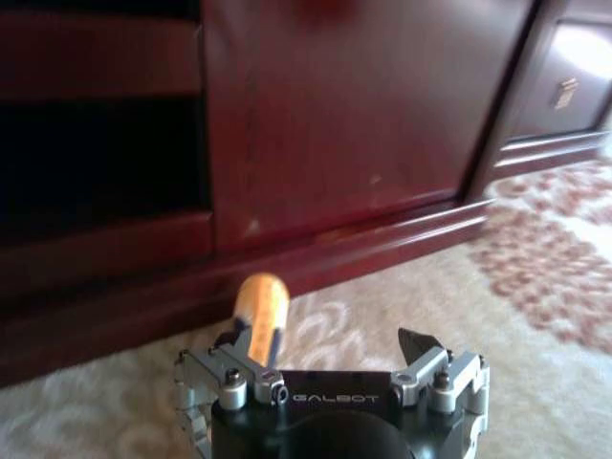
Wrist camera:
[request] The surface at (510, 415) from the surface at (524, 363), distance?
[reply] 7.6cm
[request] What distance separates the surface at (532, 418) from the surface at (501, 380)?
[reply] 4.2cm
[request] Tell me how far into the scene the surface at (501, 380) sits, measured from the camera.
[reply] 39.9cm
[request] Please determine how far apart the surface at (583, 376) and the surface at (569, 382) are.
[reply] 2.7cm
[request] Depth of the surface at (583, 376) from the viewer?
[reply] 41.9cm
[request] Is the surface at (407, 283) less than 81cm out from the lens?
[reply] yes
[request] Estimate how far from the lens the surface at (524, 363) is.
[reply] 42.0cm
